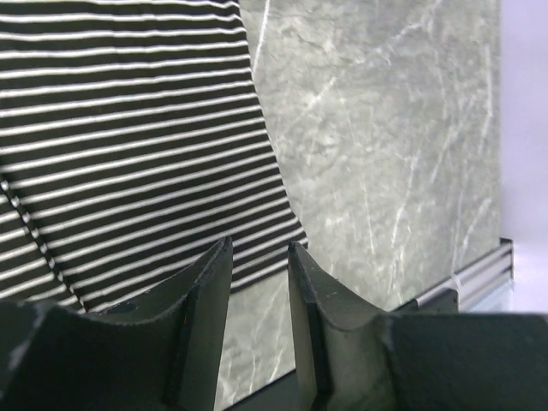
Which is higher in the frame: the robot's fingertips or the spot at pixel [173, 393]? The robot's fingertips are higher in the frame.
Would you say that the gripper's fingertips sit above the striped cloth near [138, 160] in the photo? No.
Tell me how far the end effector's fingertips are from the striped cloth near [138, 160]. About 12.3 centimeters straight-line.
